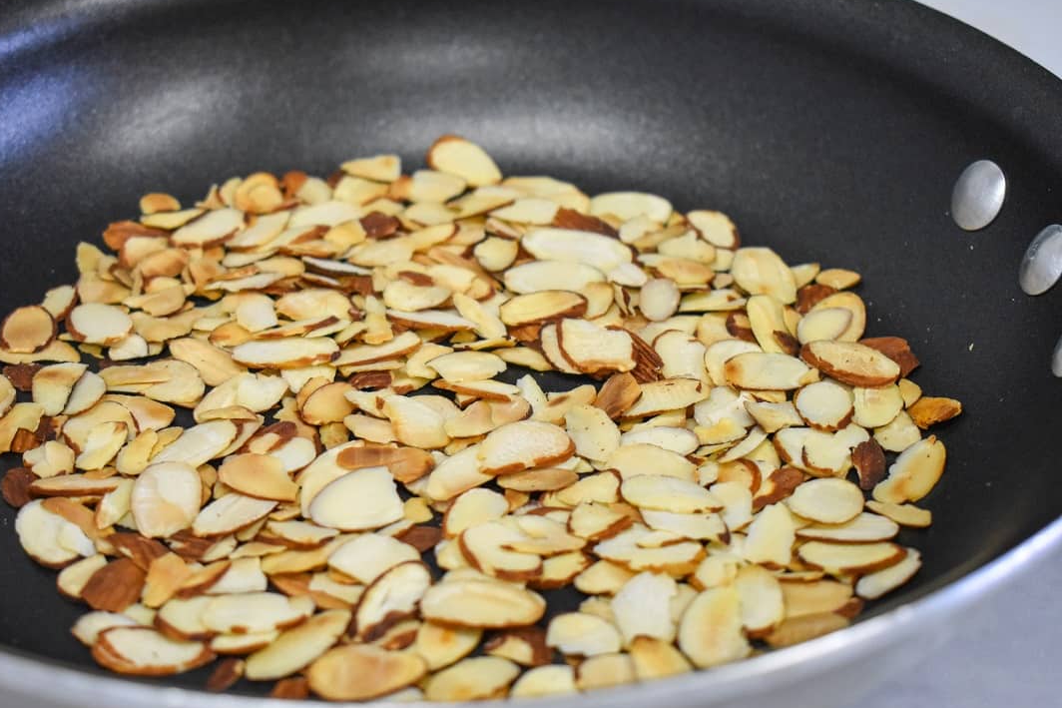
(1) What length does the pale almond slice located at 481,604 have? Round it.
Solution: 2 centimetres.
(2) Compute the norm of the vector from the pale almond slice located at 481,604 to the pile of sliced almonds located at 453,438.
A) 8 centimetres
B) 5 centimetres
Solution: B)
